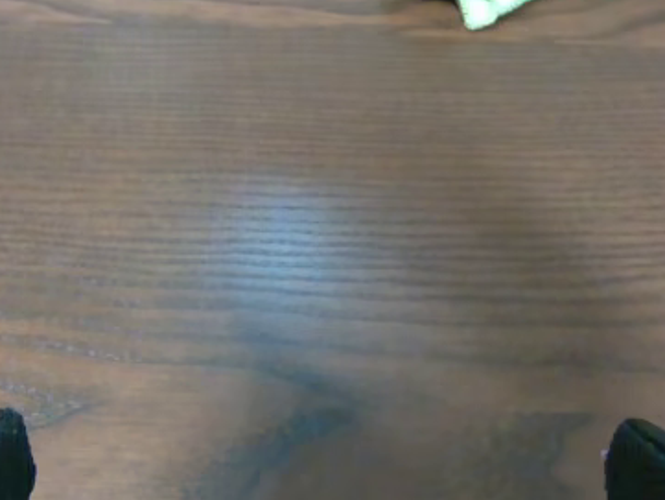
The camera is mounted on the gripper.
<question>Distance to the spot at pixel (590, 119) exceeds distance to the spot at pixel (551, 290) by how much in millimetres? A rough figure will do. Don't use digits.</question>
<answer>forty-six millimetres</answer>
<question>Which is at a greater distance from the camera, the spot at pixel (349, 484) or the spot at pixel (227, 131)?</question>
<answer>the spot at pixel (227, 131)</answer>
<question>How much distance separates the camera from the spot at pixel (190, 244) in millimetres? A rough figure will do. Don't use digits.</question>
<answer>two hundred seventeen millimetres</answer>
<question>The spot at pixel (489, 54) nearer to the lens than the spot at pixel (354, 202)? Return a boolean.</question>
<answer>false</answer>
<question>Length of the straight line joining the spot at pixel (349, 484) and the spot at pixel (354, 202) in millimetres? A rough figure will do. Don't use digits.</question>
<answer>one hundred three millimetres</answer>
